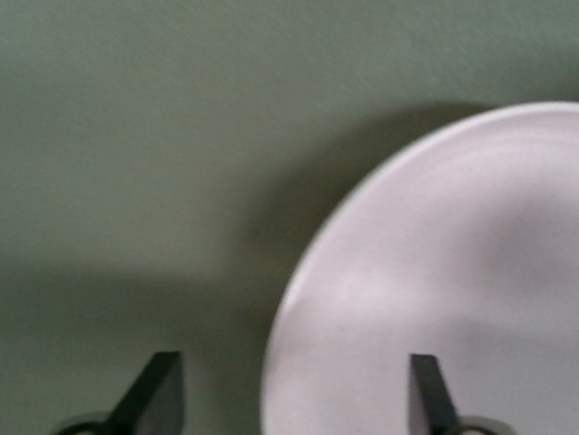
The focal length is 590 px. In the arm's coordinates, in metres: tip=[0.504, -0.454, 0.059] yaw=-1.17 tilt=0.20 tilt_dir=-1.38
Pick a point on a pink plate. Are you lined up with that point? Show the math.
Pink plate: at (553, 247)
Going straight down, the gripper lands at: (282, 363)
Error right in the image ≈ 0.107 m
Error up in the image ≈ 0.027 m
Image right, in the arm's axes = (cos(yaw), sin(yaw)) = (cos(-1.17), sin(-1.17)) = (0.390, -0.921)
Image up, in the arm's axes = (-sin(yaw), cos(yaw)) = (0.921, 0.390)
Move = error right · image right + error up · image up = 0.107 · (0.390, -0.921) + 0.027 · (0.921, 0.390) = (0.067, -0.088) m
New position = tip + move = (0.504, -0.454) + (0.067, -0.088) = (0.571, -0.542) m
Distance to move = √(0.067² + (-0.088)²) = 0.111 m
Lined up (within 0.02 m)? 0.111 ≥ 0.02, so no
